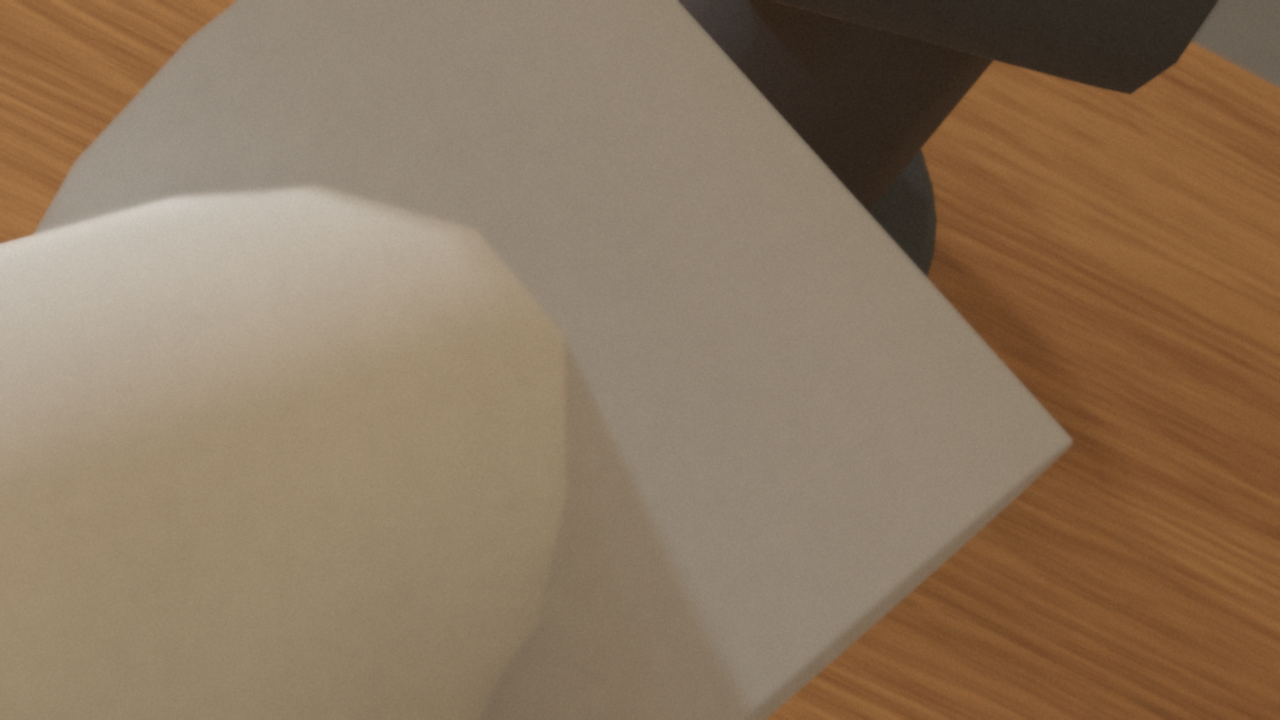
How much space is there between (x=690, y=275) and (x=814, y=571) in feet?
0.081

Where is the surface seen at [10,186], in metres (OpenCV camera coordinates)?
(-0.135, -0.037, 0.592)

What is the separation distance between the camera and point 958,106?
27.62 inches

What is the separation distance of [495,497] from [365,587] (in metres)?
0.014

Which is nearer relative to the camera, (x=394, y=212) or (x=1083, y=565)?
(x=394, y=212)

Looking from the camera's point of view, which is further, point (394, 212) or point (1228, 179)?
point (1228, 179)

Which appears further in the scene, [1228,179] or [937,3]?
[1228,179]

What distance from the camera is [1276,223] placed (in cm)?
72.2

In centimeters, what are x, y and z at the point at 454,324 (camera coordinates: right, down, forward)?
(-1.4, -0.3, 20.0)

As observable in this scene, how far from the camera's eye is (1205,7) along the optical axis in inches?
20.06

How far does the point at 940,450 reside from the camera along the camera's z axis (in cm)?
20.9

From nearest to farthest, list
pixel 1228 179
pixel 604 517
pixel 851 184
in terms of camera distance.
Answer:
pixel 604 517 → pixel 851 184 → pixel 1228 179

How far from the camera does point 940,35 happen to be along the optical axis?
520mm

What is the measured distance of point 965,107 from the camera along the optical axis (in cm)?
70.2

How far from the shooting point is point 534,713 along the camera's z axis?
0.676 ft

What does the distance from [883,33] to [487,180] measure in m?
0.333

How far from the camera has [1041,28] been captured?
1.681 ft

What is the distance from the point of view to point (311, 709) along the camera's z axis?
7.41 inches

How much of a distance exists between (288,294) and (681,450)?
0.032 meters

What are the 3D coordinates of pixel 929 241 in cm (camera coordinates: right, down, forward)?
(6.7, -2.7, 63.2)

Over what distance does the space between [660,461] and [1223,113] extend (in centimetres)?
55.8

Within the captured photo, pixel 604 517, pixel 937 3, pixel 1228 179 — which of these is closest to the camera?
pixel 604 517
